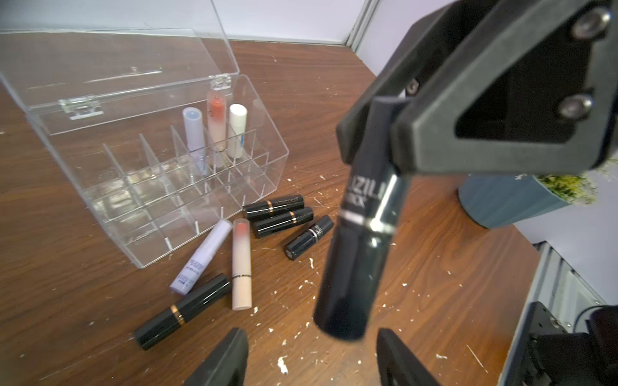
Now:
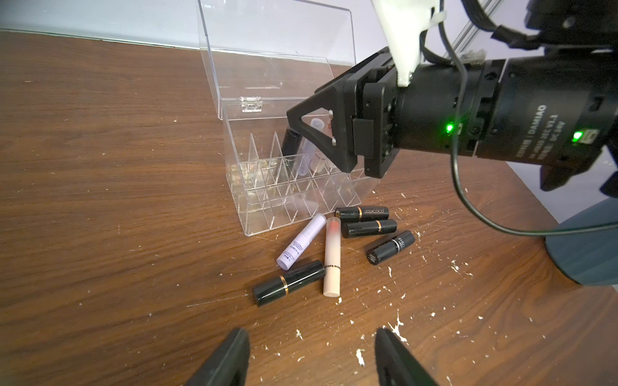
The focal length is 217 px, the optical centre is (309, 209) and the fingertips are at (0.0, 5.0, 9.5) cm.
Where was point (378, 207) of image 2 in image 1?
[291, 197]
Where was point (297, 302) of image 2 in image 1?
[201, 328]
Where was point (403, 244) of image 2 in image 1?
[320, 231]
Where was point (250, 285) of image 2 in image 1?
[134, 326]
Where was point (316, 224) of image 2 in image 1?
[219, 232]
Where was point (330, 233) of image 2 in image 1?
[237, 238]
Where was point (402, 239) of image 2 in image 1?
[319, 227]
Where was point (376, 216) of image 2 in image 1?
[290, 207]
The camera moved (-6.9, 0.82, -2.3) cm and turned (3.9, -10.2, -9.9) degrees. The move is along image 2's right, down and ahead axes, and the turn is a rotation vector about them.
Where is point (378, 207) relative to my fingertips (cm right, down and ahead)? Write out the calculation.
Match in image 1: (291, 197)
Lens distortion: small
Corrected for the turn = (291, 197) rotated by (-3.9, 10.2, 9.9) degrees = (331, 212)
Parallax in x = 331 − 378 = -47 px
Pixels from centre = 331 − 309 = 22 px
Depth = (focal length × move right − pixels from centre × move ahead) / parallax = (217 × (-6.9) − 22 × (-2.3)) / (-47) = (-1497.3 − (-50.6)) / (-47) = -1446.7 / (-47) = 30.8 cm
Right of the camera = (x − centre x) × depth / focal length = (378 − 309) × 30.8 / 217 = 9.8 cm
Down from the camera = (y − centre y) × depth / focal length = (207 − 209) × 30.8 / 217 = -0.3 cm
From the fingertips = (right, down, depth) − fingertips = (9.8, -0.3, 30.8) − (0.0, 5.0, 9.5) = (9.8, -5.3, 21.3) cm
Would closing now pinch that exact spot? no
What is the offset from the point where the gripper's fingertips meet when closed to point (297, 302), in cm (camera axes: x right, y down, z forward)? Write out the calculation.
Match in image 1: (201, 328)
Lens distortion: small
Corrected for the turn = (201, 328) rotated by (-3.9, 10.2, 9.9) degrees = (224, 321)
Parallax in x = 224 − 297 = -73 px
Pixels from centre = 224 − 309 = -85 px
Depth = (focal length × move right − pixels from centre × move ahead) / parallax = (217 × (-6.9) − (-85) × (-2.3)) / (-73) = (-1497.3 − 195.5) / (-73) = -1692.8 / (-73) = 23.2 cm
Right of the camera ≈ -1.3 cm
Down from the camera ≈ 9.3 cm
From the fingertips = (right, down, depth) − fingertips = (-1.3, 9.3, 23.2) − (0.0, 5.0, 9.5) = (-1.3, 4.3, 13.7) cm
Would closing now pinch that exact spot? no
